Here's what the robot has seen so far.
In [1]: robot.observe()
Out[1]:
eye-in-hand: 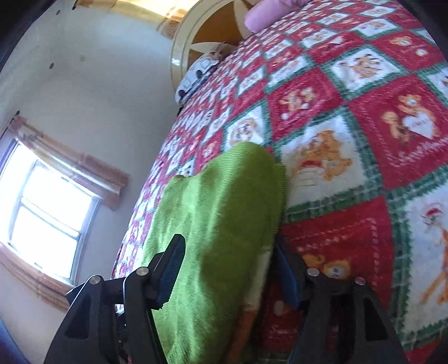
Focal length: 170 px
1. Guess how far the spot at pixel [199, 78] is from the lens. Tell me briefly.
Estimated at 107.1 cm.
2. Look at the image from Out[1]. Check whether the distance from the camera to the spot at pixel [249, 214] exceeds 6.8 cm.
yes
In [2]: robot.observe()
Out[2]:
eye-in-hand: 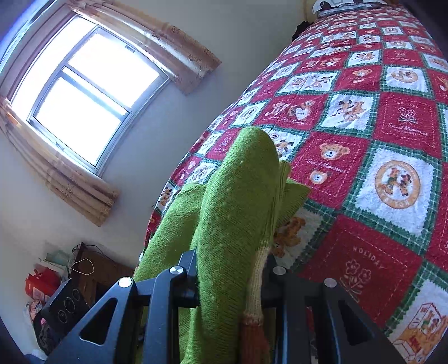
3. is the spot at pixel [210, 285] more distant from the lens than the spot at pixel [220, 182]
no
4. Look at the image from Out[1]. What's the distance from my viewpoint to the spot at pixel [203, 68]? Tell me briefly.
Looks like 99.9 cm.
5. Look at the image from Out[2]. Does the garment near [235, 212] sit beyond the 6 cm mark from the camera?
yes
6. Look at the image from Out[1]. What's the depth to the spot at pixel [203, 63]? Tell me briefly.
That's 97.1 cm.
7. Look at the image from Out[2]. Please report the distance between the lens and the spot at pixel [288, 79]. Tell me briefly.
The camera is 33.3 cm from the spot at pixel [288, 79].
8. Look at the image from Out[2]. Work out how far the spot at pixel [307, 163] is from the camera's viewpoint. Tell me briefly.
The spot at pixel [307, 163] sits about 18.7 cm away.
